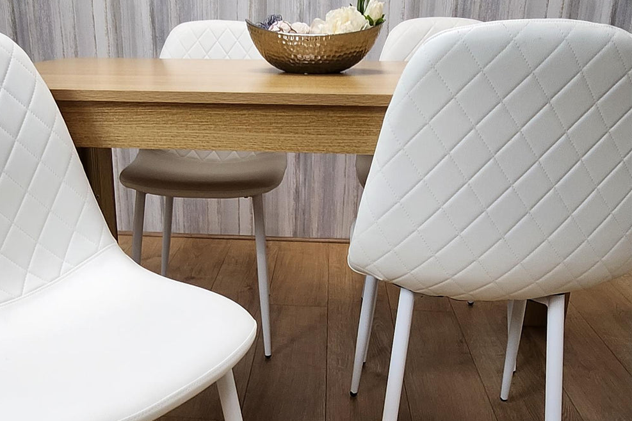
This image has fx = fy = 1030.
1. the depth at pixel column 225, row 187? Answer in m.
2.457 metres
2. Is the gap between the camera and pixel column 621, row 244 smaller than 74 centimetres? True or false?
False
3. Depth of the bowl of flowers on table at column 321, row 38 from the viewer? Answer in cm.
214.5 centimetres
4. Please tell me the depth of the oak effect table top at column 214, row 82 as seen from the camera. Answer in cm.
206.7 centimetres
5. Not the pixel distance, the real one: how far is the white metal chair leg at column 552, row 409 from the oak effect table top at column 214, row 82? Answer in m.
0.916 metres
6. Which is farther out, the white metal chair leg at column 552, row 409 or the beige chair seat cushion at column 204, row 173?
The beige chair seat cushion
